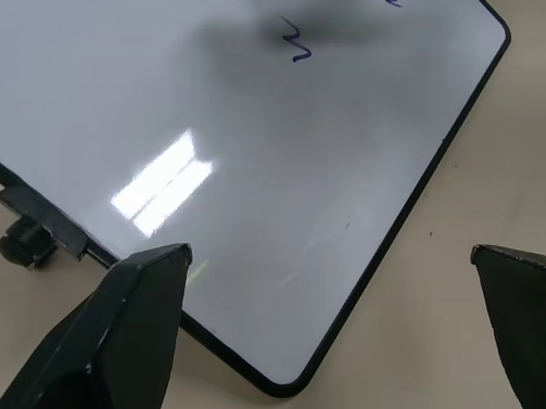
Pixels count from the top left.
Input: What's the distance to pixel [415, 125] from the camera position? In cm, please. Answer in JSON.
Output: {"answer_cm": 20.2}
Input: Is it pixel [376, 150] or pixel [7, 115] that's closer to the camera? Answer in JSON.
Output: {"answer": "pixel [7, 115]"}
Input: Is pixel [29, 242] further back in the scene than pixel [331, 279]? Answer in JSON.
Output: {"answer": false}
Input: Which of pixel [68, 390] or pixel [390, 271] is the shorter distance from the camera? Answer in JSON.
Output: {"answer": "pixel [68, 390]"}
